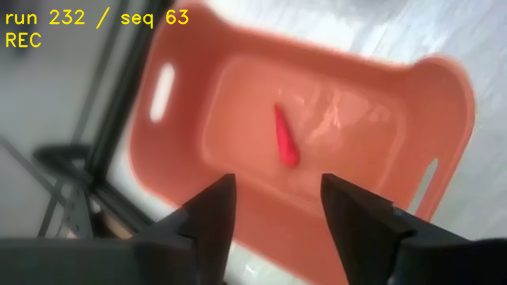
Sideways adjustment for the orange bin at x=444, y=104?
Estimate: 9 cm to the right.
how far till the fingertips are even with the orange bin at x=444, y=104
Something like 4 cm.
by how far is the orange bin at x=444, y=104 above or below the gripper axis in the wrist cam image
Moving 3 cm up aligns it.
